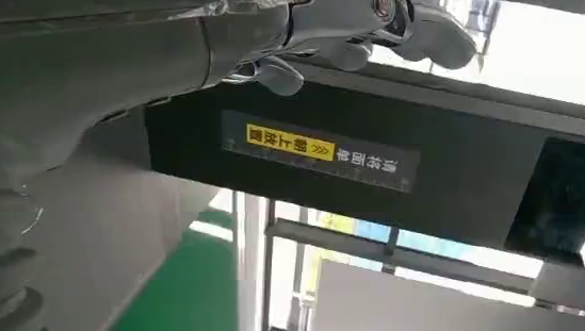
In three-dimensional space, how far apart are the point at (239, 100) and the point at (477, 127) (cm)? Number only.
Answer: 23.8
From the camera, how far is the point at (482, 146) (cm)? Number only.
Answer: 41.1
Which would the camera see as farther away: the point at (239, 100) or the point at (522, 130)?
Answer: point at (239, 100)
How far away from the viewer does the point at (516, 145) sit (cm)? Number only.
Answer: 39.9
